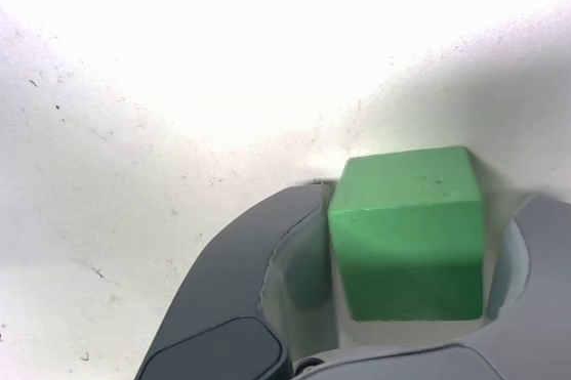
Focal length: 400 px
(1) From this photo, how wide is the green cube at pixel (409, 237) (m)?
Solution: 0.039 meters
